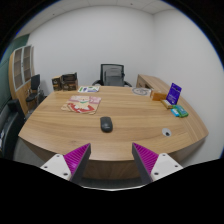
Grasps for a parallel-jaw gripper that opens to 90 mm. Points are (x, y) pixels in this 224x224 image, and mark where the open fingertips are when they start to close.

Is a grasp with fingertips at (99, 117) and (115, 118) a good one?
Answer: No

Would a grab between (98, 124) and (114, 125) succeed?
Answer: Yes

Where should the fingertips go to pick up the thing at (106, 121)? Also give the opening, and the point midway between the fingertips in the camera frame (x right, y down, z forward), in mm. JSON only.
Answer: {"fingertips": [[98, 125], [113, 124]], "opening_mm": 80, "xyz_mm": [-31, 67, 450]}

